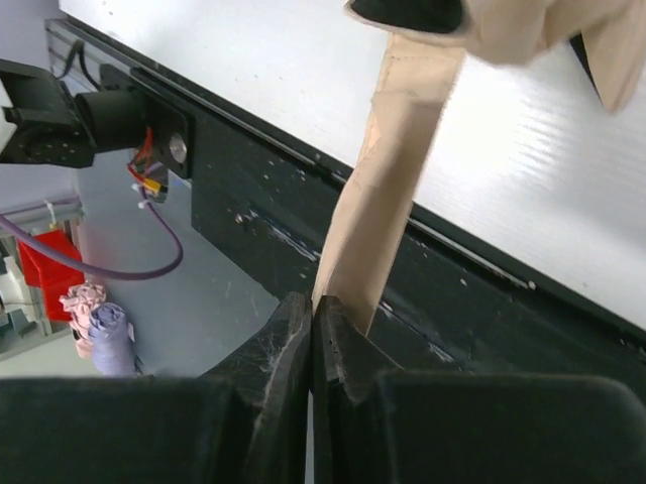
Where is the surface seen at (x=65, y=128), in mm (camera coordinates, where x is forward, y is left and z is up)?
(388, 233, 103)

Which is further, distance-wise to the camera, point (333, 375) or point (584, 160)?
point (584, 160)

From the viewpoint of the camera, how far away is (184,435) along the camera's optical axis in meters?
0.030

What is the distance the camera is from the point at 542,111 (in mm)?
203

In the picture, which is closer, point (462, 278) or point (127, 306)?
point (462, 278)

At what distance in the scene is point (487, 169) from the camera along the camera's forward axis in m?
0.230

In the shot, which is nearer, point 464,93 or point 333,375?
point 333,375

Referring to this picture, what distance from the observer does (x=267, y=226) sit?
0.381 metres

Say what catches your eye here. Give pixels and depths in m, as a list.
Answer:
- flat tan strap [390,193]: 0.135 m

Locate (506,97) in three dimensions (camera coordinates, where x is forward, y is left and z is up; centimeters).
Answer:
(21.2, -9.0, 7.1)

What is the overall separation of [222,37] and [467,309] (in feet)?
0.922

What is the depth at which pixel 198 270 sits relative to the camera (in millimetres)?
505

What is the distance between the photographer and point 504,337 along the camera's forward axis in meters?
0.252

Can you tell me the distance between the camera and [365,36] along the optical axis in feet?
0.845

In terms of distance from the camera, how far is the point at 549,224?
0.710ft

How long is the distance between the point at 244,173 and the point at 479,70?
22.6 centimetres

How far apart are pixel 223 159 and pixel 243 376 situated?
0.351 meters

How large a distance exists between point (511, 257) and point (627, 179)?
68mm
